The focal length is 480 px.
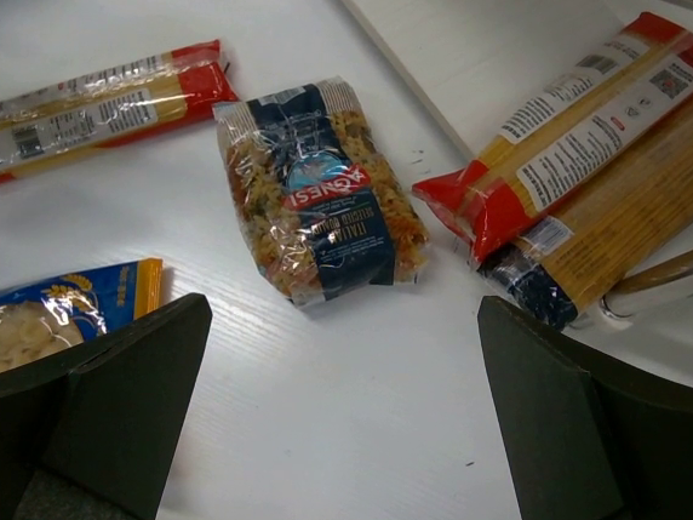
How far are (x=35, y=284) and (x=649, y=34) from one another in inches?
21.48

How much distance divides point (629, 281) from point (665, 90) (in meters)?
0.160

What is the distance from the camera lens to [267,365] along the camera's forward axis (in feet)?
1.315

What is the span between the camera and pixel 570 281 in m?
0.316

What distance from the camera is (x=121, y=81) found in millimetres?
439

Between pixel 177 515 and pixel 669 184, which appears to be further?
pixel 177 515

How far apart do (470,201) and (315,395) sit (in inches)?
7.90

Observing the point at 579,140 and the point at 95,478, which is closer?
the point at 95,478

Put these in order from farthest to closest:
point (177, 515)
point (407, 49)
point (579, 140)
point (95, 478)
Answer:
1. point (407, 49)
2. point (177, 515)
3. point (579, 140)
4. point (95, 478)

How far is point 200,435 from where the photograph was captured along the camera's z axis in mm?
386

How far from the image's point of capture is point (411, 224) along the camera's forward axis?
37.9cm

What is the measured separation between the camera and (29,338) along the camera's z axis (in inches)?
14.74

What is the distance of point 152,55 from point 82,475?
49.3 centimetres

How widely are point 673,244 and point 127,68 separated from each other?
49.0cm

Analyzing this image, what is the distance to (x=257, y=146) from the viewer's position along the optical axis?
0.390m

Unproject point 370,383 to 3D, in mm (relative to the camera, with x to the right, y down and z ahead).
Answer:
(20, 102, 397)

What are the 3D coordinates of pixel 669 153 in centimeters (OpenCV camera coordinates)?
(24.3, -8.0, 34.4)

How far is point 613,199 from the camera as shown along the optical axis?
1.097 feet

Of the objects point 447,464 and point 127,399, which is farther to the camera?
point 447,464

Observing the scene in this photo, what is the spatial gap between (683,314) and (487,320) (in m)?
0.377

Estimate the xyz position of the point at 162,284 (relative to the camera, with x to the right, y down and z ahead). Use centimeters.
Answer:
(-16.0, 2.1, 41.9)

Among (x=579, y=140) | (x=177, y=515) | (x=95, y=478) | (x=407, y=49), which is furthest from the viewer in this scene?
(x=407, y=49)

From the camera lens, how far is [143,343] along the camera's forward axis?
10.9 centimetres
